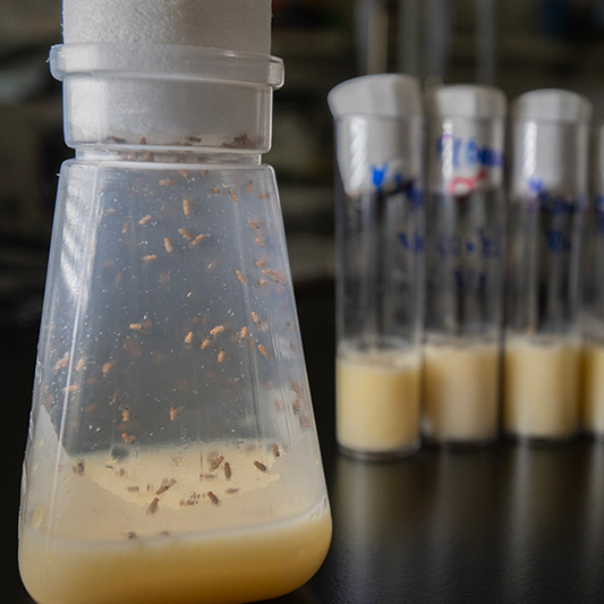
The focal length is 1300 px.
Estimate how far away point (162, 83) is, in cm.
25.4
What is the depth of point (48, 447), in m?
0.262
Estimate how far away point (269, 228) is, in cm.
27.5
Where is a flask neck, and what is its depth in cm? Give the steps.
Position in the image: (166, 99)
Opposite edges: (64, 92), (270, 105)
Size in the image = sqrt((270 - 64)**2 + (105 - 92)**2) = 206 px
True size ~ 4.1 cm
Distance from the camera = focal length * true size / size in the image = 1300 * 4.1 / 206 = 25.9 cm
